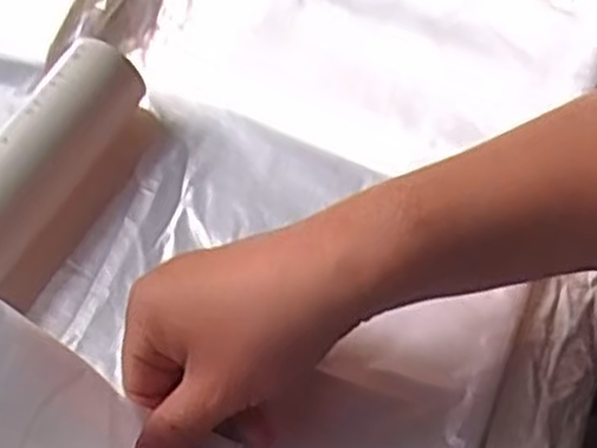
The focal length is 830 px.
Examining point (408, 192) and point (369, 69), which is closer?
point (408, 192)

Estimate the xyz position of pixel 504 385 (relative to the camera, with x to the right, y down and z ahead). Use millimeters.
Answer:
(89, 70, 351)

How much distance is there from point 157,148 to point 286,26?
0.101 meters

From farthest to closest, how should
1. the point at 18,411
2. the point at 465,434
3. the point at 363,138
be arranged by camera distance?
the point at 363,138 > the point at 465,434 > the point at 18,411

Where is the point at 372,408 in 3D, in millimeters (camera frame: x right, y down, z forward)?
(32, 78, 346)

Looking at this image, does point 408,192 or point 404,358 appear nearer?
point 408,192

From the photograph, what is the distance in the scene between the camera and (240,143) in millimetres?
415

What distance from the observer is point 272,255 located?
0.962ft

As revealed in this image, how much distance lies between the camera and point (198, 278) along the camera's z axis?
30.4 cm

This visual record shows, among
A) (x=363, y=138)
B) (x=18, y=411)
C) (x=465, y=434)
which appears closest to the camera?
(x=18, y=411)

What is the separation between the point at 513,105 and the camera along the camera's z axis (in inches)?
16.69

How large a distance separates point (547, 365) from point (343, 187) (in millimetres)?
127

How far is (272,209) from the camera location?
397mm

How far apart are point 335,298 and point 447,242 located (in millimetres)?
43

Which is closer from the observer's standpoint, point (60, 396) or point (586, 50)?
point (60, 396)

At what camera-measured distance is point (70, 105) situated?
1.227 ft

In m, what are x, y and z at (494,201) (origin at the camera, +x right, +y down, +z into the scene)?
(0.068, -0.008, 0.286)

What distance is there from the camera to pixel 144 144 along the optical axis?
41.2 cm

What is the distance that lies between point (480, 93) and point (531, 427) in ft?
0.576

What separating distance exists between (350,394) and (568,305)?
4.37 inches

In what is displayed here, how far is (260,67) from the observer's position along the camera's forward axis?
1.438 feet

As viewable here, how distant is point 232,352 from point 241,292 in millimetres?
22

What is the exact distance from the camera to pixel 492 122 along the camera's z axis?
42.1 centimetres
